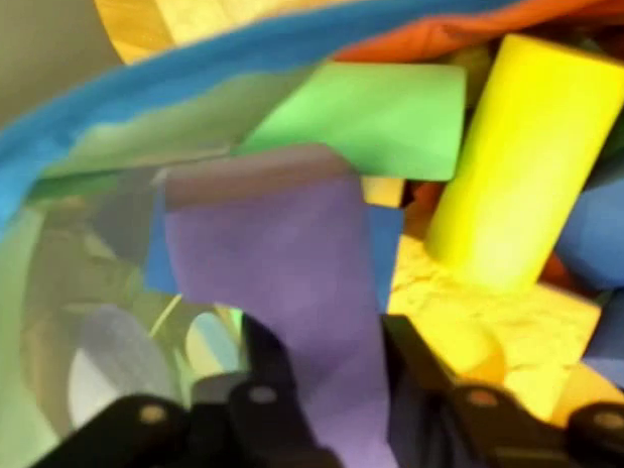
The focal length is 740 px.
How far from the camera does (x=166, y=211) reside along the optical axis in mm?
151

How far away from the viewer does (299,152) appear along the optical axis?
0.17m

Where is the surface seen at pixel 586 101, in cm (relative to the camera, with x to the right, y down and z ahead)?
(7.6, -3.7, 22.8)

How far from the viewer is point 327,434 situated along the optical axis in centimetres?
15.7

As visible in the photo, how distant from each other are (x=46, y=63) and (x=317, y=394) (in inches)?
70.03

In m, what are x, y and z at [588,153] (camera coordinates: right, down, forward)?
(0.081, -0.023, 0.240)

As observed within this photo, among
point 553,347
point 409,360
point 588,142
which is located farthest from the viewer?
point 553,347

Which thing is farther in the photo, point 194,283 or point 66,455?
point 194,283

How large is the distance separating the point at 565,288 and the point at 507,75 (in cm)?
8.7

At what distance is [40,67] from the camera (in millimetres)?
1767

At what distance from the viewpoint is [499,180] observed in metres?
0.24

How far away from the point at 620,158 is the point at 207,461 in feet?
0.62

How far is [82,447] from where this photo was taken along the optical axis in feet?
0.34

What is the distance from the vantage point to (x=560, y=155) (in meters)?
0.24

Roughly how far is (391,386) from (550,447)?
46mm

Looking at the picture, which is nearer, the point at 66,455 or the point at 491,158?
the point at 66,455

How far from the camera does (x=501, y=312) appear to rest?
0.27 m

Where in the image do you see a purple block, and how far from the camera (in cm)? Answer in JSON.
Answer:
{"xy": [283, 254], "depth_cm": 15.2}
